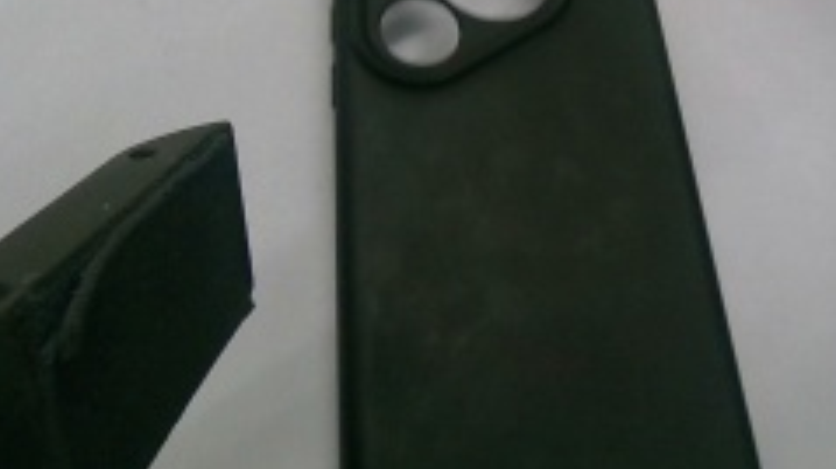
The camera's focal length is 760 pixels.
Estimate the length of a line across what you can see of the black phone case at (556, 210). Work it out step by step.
True size ≈ 7.3 cm
Endpoints: (340, 215), (697, 207)
Size in the image = √((697 − 340)² + (215 − 207)²) = 357 px
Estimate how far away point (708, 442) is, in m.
0.14
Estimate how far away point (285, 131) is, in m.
0.16
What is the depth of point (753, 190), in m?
0.18
